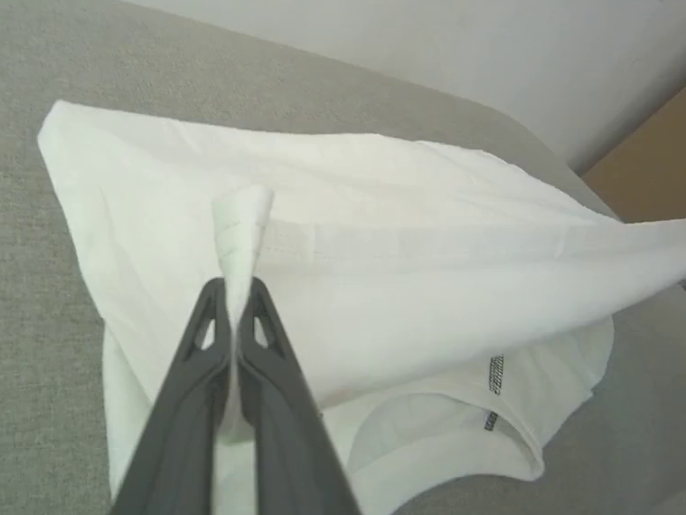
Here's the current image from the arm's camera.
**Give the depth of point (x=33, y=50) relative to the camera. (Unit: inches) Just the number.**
9.4

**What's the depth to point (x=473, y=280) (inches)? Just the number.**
9.3

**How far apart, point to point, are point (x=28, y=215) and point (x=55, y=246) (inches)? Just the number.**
0.8

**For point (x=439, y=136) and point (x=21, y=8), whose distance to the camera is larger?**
point (x=439, y=136)

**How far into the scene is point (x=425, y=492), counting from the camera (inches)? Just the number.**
8.5

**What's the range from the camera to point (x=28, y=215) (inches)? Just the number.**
6.9

